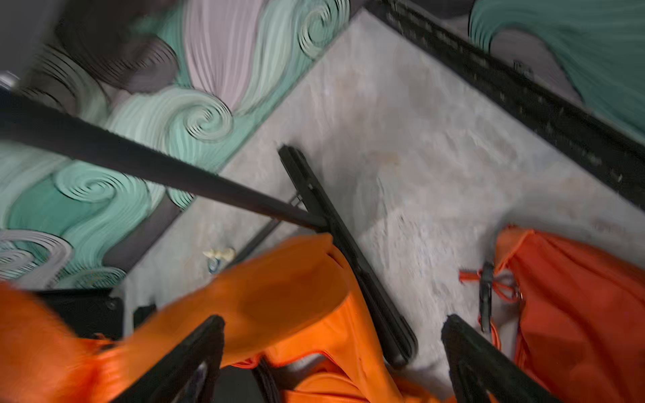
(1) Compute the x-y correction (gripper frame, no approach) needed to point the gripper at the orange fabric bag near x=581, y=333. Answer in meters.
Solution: The gripper should go 0.208 meters right and 0.089 meters down.
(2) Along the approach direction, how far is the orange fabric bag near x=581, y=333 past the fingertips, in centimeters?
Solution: The orange fabric bag near x=581, y=333: 5.9 centimeters.
